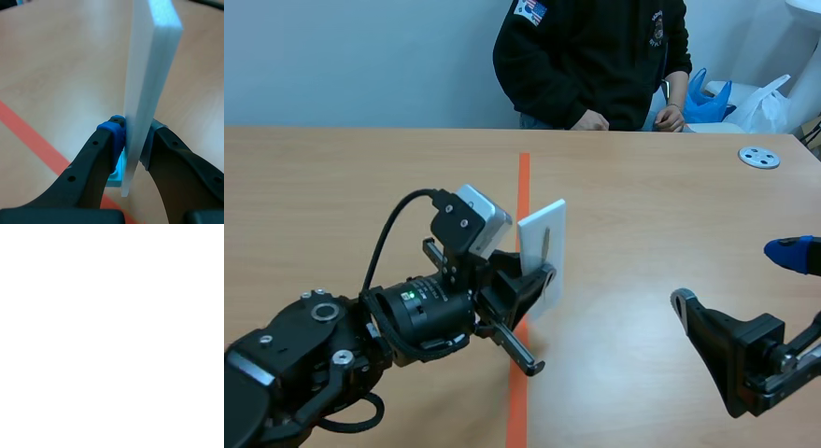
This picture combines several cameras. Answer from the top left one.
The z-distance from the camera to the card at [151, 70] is 0.060m.
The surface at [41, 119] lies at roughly 0.260m from the camera.
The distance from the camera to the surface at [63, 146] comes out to 0.235m.
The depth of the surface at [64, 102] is 0.280m.
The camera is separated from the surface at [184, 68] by 0.336m.
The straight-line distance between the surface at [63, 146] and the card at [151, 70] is 0.198m.
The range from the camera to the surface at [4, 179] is 0.208m.
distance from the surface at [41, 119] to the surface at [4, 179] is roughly 0.087m
